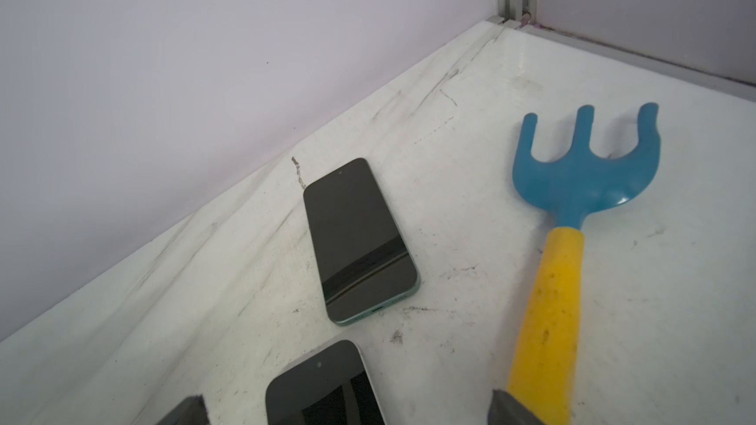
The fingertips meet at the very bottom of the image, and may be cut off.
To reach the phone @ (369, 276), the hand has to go right.
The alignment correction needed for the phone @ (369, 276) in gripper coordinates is 18mm right and 30mm down.
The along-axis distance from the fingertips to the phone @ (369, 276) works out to 121mm.
